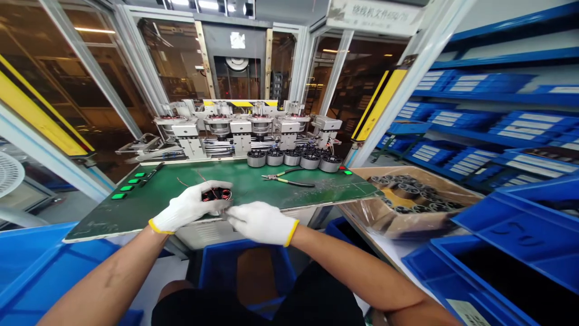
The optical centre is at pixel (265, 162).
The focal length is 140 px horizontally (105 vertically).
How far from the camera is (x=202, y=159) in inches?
19.73

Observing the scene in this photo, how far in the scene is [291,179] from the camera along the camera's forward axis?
50.3 cm

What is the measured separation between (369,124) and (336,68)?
0.46m

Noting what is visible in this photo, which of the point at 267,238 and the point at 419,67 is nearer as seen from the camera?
the point at 267,238

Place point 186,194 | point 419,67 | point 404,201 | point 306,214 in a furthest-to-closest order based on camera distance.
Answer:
point 306,214, point 404,201, point 419,67, point 186,194

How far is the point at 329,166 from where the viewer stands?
0.47 meters

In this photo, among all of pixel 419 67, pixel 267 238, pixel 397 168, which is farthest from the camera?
pixel 397 168

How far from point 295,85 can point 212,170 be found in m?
0.96

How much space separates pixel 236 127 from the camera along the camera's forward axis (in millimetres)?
418

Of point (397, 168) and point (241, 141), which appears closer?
point (241, 141)

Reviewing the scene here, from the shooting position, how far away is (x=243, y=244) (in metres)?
0.86

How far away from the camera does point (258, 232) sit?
22.6 centimetres

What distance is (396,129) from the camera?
185.7cm

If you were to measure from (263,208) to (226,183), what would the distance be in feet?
0.36

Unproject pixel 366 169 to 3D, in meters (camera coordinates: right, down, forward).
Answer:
(0.434, 0.040, 0.611)

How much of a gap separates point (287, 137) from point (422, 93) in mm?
2776

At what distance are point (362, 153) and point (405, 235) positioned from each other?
361 mm

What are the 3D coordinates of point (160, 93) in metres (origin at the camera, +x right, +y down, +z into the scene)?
(-0.625, -0.551, 0.844)

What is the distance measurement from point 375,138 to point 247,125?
0.45 m

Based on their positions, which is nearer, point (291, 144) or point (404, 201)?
point (291, 144)

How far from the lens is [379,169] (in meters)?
0.61

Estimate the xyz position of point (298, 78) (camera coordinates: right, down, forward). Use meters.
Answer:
(0.220, -0.746, 0.942)

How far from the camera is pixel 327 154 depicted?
49.6cm
